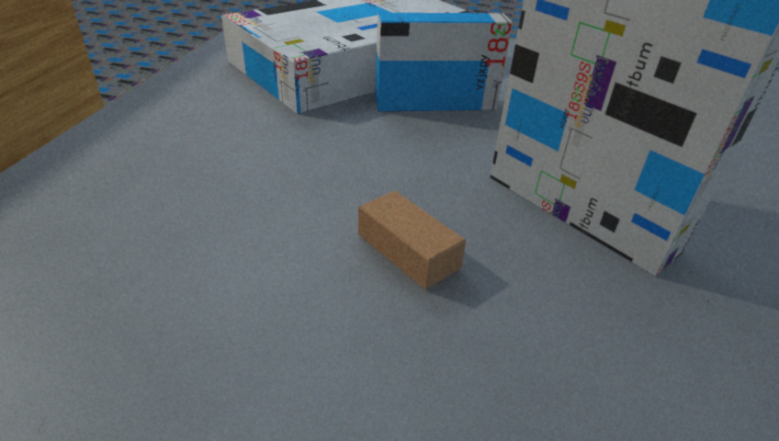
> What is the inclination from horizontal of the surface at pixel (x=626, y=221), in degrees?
Roughly 90°
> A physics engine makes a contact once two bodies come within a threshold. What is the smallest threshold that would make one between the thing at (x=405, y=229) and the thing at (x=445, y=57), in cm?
Roughly 13.1cm
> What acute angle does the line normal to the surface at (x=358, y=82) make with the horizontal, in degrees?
Roughly 0°
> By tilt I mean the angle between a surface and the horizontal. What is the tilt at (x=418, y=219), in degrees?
Roughly 0°
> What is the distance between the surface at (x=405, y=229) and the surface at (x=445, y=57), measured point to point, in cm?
Roughly 17.5cm
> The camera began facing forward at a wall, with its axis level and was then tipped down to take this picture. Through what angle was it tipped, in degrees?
Roughly 38°
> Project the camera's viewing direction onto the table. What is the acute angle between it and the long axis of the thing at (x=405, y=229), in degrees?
Roughly 42°
